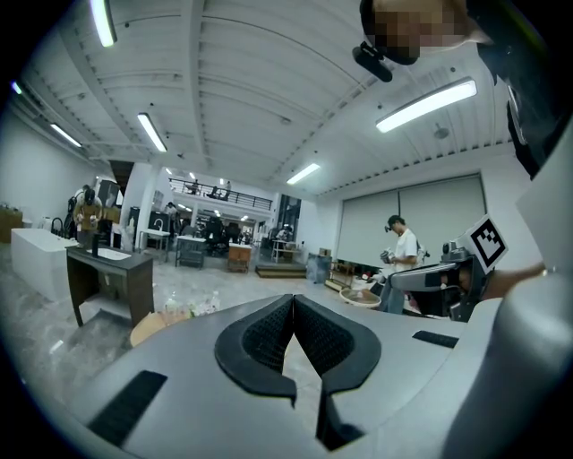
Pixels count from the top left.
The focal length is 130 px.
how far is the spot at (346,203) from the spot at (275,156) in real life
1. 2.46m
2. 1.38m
1.
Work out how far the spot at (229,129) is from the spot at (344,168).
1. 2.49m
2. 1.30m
1.
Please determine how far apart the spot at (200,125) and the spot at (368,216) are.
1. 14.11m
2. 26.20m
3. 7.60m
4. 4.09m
4.
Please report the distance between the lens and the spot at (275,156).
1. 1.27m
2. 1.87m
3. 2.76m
3.
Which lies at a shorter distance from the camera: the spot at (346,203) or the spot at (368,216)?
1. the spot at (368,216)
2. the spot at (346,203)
1.
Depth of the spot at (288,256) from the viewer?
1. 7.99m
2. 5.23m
2.
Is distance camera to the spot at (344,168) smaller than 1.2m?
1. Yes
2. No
2.
